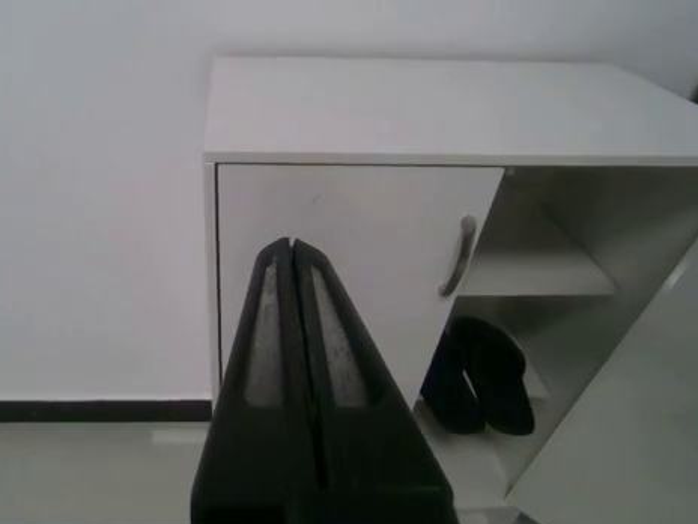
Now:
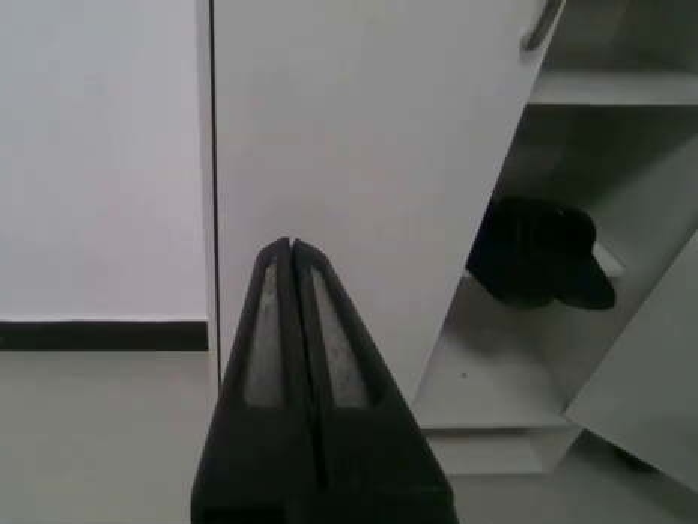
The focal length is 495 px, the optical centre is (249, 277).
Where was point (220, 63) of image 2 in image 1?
[227, 314]
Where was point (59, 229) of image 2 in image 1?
[89, 334]
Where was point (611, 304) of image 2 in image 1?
[530, 431]
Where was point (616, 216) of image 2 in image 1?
[542, 348]
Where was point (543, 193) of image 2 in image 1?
[493, 307]
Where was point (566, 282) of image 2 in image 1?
[497, 409]
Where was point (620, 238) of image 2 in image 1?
[545, 366]
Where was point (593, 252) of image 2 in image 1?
[522, 379]
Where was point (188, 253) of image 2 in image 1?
[197, 350]
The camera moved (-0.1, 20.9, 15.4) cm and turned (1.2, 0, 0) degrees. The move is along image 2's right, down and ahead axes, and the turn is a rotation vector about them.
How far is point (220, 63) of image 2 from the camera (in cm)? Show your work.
Match in image 1: (227, 314)
Lens distortion: small
Without the rotation = (227, 314) rotated by (-1.2, 0, 0) degrees = (227, 324)
Shift in y = 324 − 63 = 261 px
Pixels from centre = 324 − 277 = 47 px
Depth = (focal length × move down − pixels from centre × move ahead) ÷ shift = (495 × 20.9 − 47 × 15.4) ÷ 261 = (10345.5 − 723.8) ÷ 261 = 9621.7 ÷ 261 = 36.9 cm
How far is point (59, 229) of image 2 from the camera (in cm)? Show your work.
Match in image 1: (89, 334)
Lens distortion: small
Without the rotation = (89, 334) rotated by (-1.2, 0, 0) degrees = (89, 345)
Shift in y = 345 − 229 = 116 px
Pixels from centre = 345 − 277 = 68 px
Depth = (focal length × move down − pixels from centre × move ahead) ÷ shift = (495 × 20.9 − 68 × 15.4) ÷ 116 = (10345.5 − 1047.2) ÷ 116 = 9298.3 ÷ 116 = 80.2 cm
